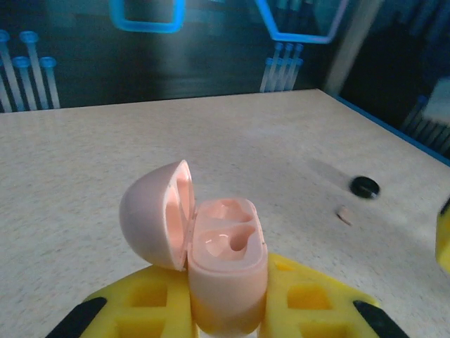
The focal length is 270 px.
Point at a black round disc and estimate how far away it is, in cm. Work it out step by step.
Position in the image: (363, 186)
Edge pixels: (351, 181), (377, 194)
Span in the image = √((377 − 351)² + (194 − 181)²) = 29 px
Actual span ≈ 4.7 cm
Distance = focal length × actual span ÷ span in the image = 270 × 4.7 ÷ 29 = 43.8 cm
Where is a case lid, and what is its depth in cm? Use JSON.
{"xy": [157, 215], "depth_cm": 6.2}
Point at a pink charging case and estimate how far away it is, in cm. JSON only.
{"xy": [218, 234], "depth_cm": 7.8}
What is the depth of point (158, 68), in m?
0.571
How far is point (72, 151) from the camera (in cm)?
42.5
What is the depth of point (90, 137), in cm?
46.1
